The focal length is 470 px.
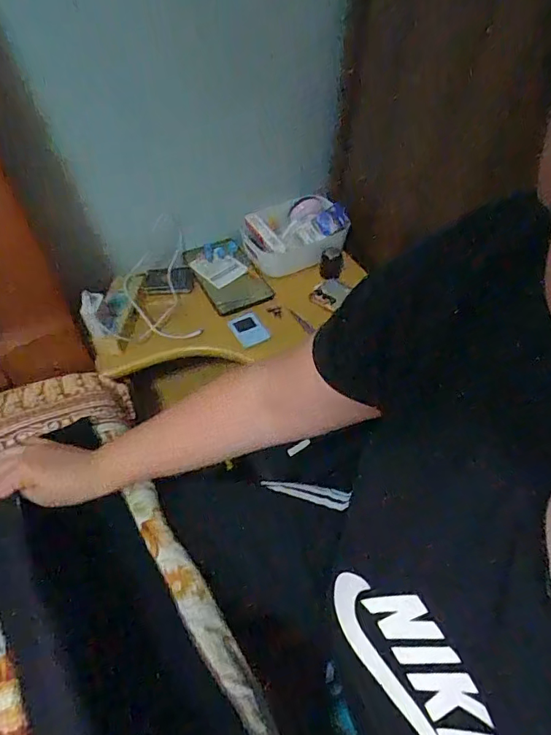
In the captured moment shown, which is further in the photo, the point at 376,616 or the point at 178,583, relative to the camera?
the point at 178,583

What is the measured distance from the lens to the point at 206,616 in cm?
55.6

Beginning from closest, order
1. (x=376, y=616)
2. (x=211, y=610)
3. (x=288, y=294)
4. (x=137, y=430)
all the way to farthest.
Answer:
(x=376, y=616) → (x=137, y=430) → (x=211, y=610) → (x=288, y=294)

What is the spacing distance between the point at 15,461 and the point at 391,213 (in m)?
0.808

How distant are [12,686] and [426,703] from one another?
456 millimetres

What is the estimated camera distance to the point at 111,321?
0.811 metres

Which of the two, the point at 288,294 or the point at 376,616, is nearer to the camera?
the point at 376,616

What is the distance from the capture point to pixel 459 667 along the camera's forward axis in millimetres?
250

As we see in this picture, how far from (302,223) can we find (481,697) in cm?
86.2

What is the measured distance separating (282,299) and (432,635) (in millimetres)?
744

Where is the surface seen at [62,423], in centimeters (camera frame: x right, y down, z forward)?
(-30.5, 8.0, 67.4)

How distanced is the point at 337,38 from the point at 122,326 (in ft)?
1.984

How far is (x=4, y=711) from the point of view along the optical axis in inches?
18.91

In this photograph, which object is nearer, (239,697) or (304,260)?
(239,697)

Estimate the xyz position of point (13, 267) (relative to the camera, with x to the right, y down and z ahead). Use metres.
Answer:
(-0.406, -0.154, 0.728)

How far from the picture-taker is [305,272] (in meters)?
0.952

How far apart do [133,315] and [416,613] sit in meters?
0.694

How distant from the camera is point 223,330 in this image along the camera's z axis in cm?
86.2

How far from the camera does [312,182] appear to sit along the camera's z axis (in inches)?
40.56

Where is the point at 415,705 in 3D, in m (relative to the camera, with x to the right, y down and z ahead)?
(0.078, 0.188, 0.262)

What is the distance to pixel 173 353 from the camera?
2.741 feet

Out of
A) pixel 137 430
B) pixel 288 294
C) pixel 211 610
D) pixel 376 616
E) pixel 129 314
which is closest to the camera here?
pixel 376 616

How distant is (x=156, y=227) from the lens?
2.882ft
